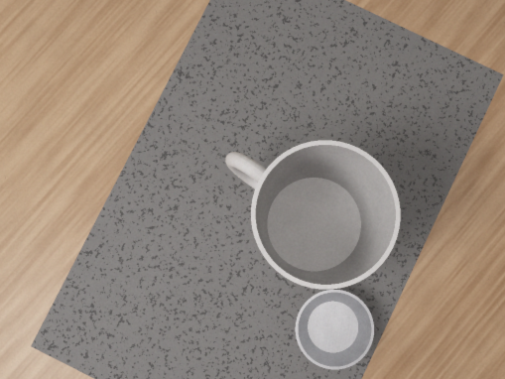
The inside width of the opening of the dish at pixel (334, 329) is 0.054 m.
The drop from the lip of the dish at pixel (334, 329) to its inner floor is 0.014 m.
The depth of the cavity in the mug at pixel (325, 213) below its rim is 0.111 m.
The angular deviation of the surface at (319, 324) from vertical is 90 degrees.
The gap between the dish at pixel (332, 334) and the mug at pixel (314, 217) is 0.010 m.
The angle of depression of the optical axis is 83 degrees.
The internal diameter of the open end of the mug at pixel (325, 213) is 0.081 m.
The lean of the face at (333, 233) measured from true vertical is 90 degrees.
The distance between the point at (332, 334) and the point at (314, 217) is 0.091 m.
